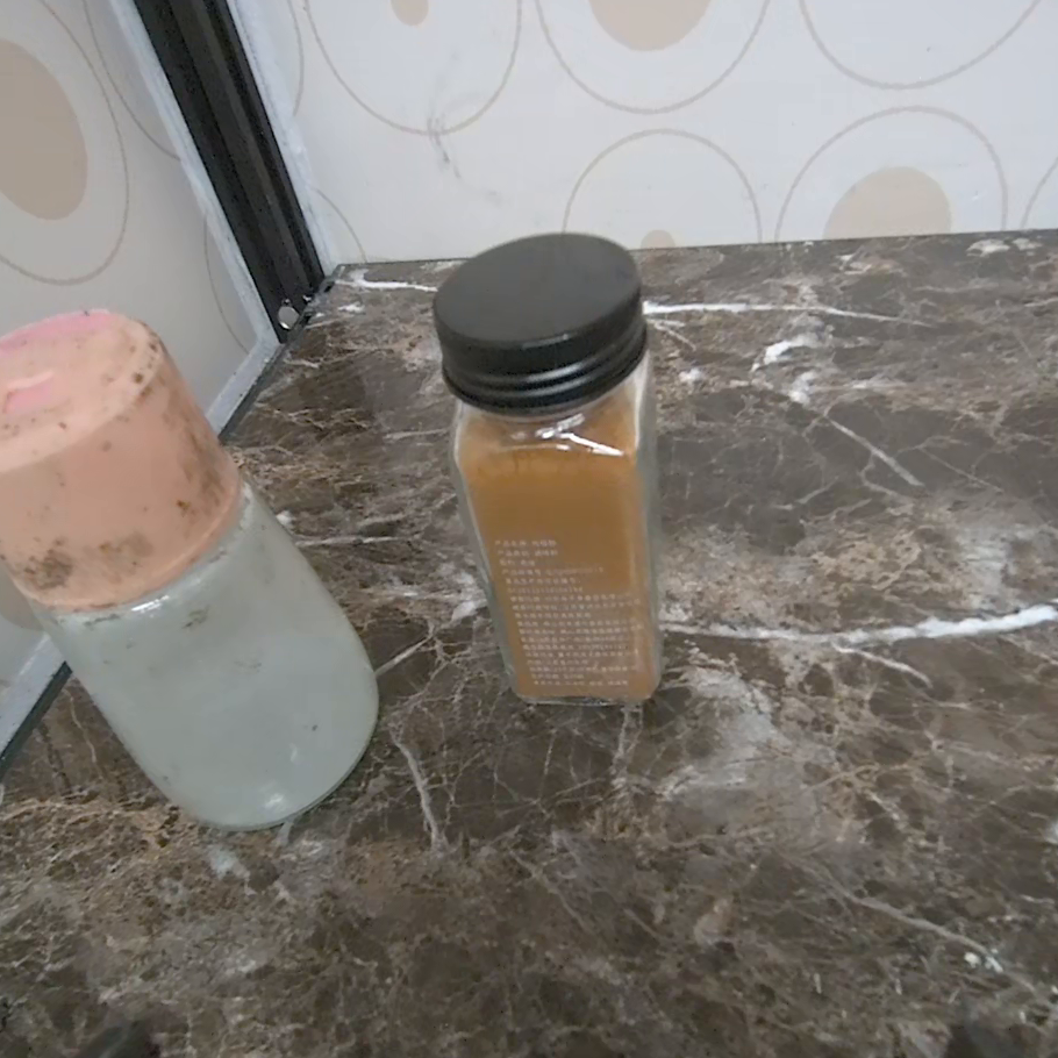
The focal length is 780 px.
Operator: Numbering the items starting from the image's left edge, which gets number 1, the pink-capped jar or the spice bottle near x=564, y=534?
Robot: the pink-capped jar
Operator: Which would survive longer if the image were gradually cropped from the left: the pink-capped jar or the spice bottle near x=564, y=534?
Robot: the spice bottle
